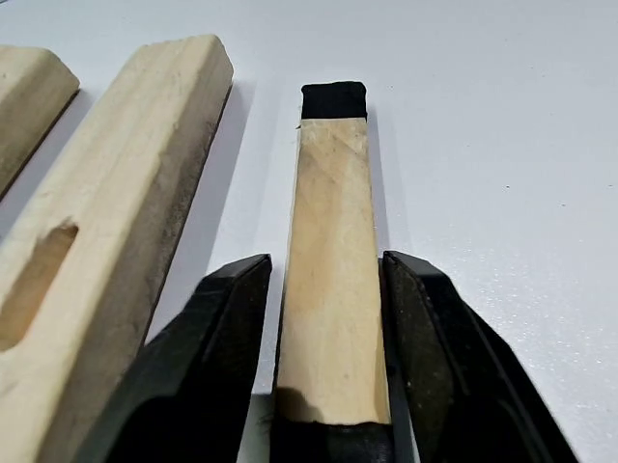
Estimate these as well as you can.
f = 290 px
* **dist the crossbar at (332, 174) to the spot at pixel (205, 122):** 2.9 inches
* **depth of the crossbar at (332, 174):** 4.4 inches
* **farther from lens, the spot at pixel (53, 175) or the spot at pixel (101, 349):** the spot at pixel (53, 175)
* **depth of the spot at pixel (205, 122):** 5.5 inches
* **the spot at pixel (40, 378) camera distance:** 2.8 inches
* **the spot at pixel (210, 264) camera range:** 4.5 inches
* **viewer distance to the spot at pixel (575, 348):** 3.5 inches
